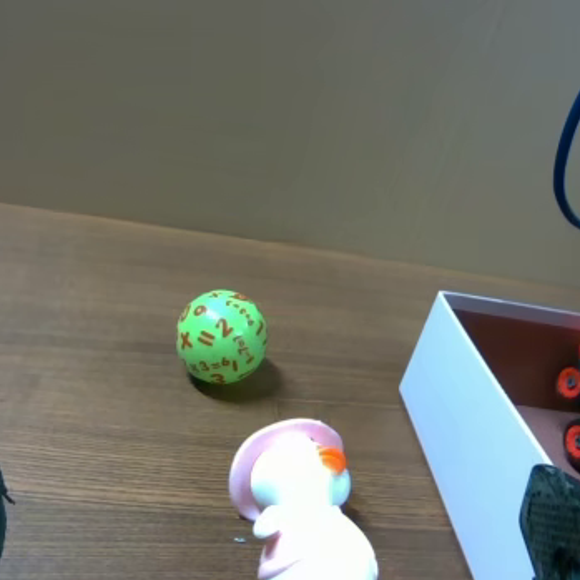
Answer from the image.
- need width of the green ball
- 59 mm.
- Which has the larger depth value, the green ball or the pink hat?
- The green ball.
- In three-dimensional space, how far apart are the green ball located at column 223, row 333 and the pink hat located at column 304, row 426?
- 88 mm.
